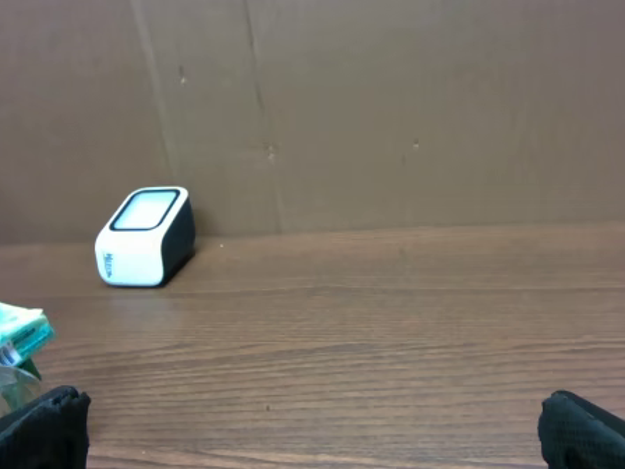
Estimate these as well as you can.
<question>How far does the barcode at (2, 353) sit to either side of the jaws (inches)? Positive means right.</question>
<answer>-7.8</answer>
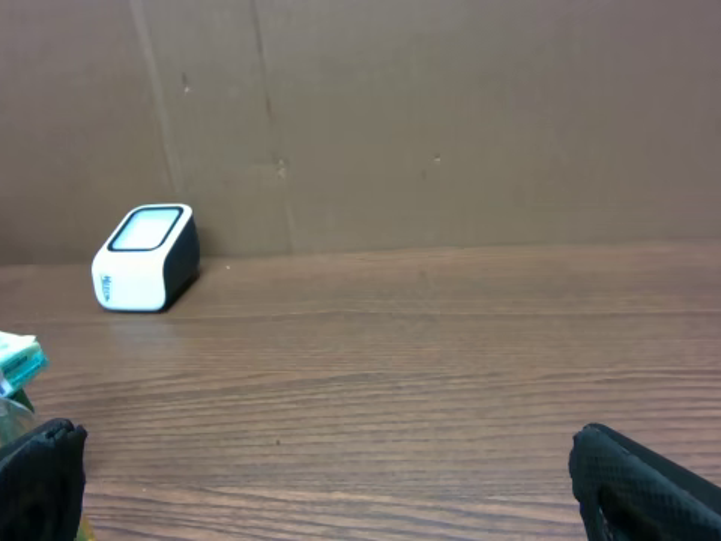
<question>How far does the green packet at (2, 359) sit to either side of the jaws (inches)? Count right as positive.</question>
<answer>-7.8</answer>
